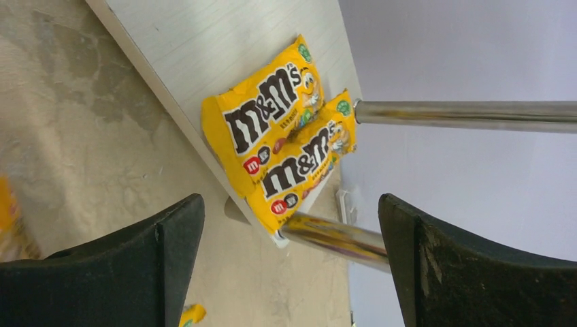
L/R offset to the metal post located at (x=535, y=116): 195 mm right
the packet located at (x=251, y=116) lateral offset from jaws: 24 mm left
